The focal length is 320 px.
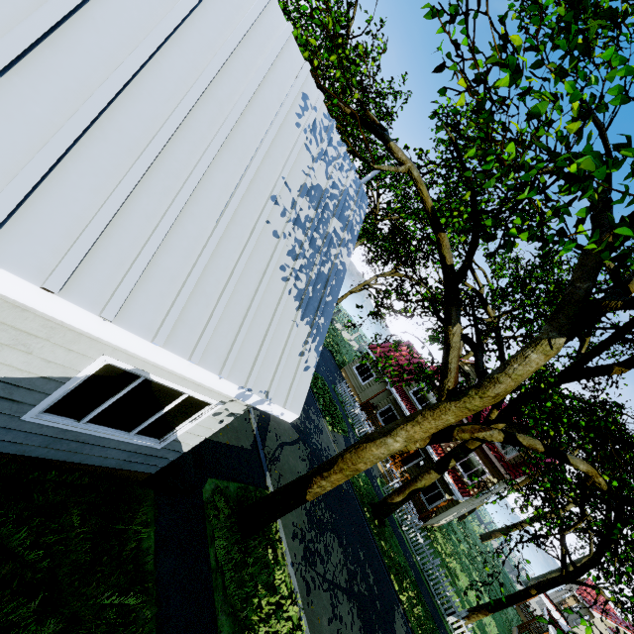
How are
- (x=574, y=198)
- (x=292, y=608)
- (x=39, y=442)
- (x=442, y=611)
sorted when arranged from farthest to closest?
(x=442, y=611)
(x=292, y=608)
(x=39, y=442)
(x=574, y=198)

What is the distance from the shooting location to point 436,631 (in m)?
13.1

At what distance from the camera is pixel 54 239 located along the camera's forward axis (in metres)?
2.45

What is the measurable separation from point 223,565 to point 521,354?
7069mm

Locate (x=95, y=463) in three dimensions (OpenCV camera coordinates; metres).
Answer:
(-3.43, 2.26, 4.91)

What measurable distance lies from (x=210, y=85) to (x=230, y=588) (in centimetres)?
816

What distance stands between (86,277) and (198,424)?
3.30 m

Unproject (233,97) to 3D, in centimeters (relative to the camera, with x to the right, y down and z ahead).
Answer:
(-101, -264, 381)

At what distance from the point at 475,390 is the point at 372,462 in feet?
7.97

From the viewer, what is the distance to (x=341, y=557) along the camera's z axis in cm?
1044

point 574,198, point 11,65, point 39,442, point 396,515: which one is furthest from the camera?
point 396,515

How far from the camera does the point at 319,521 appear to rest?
10.6 m

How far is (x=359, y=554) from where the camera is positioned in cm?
1161

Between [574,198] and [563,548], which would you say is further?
[563,548]

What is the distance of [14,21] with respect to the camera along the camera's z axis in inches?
86.8

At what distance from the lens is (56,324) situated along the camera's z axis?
316cm

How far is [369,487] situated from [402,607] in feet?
16.7

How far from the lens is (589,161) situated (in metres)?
2.00

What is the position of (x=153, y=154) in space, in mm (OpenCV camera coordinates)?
(-1549, -1539, 2994)

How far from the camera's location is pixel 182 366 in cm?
348

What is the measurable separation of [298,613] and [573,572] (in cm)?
1491

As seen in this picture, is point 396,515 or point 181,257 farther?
point 396,515
